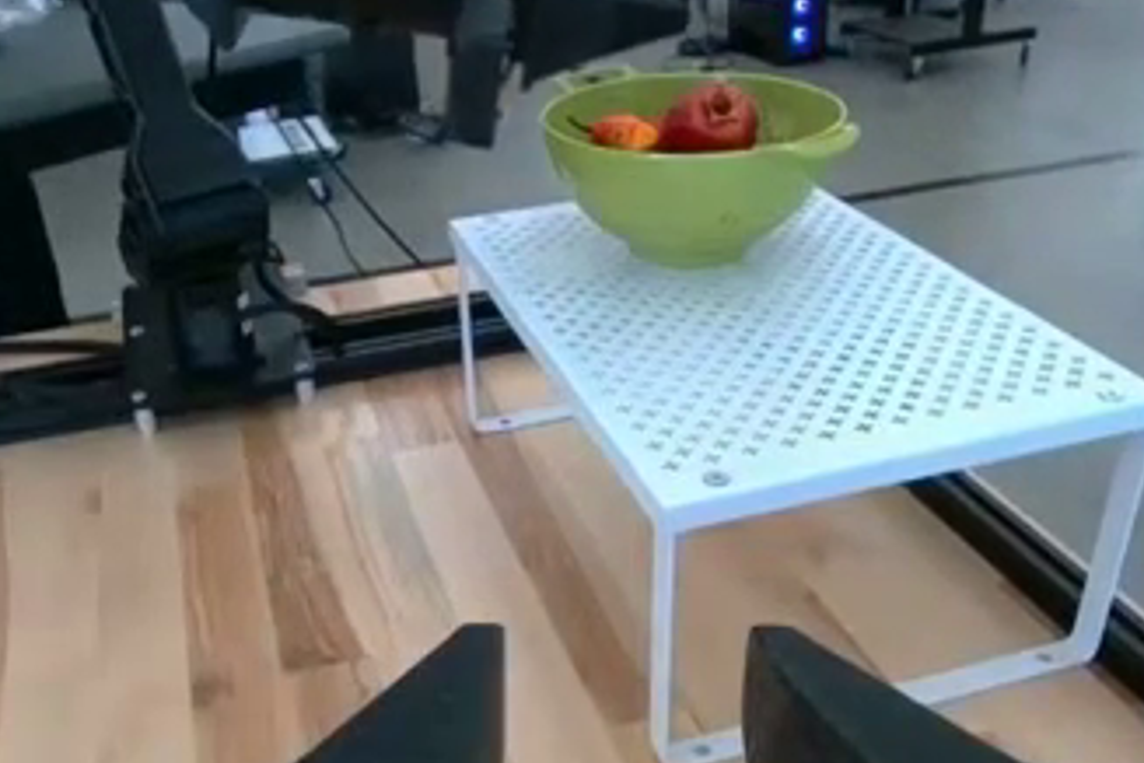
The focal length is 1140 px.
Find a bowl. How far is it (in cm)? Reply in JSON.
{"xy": [683, 204], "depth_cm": 53.1}
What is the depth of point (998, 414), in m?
0.44
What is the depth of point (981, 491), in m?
0.61
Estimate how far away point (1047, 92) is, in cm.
463.9
